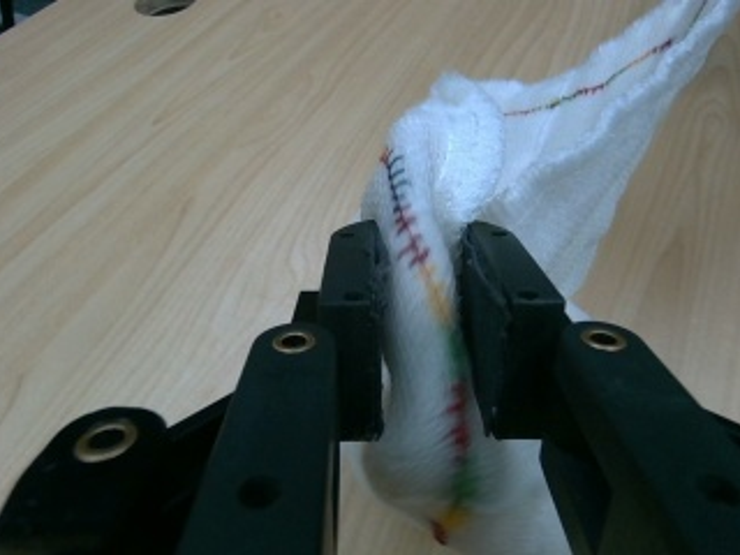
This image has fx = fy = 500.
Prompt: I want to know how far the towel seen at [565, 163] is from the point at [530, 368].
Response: The distance is about 7.3 centimetres.

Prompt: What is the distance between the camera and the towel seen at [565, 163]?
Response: 13.3 centimetres from the camera.

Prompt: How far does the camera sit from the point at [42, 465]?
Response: It's about 5.9 centimetres away.

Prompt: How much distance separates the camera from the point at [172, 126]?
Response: Somewhere near 30.7 centimetres.

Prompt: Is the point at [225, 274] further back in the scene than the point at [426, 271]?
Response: Yes.

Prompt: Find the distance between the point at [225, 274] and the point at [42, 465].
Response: Looks like 18.6 centimetres.

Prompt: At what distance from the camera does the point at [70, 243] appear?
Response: 25.8 centimetres from the camera.

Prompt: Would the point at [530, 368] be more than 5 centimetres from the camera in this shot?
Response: Yes.

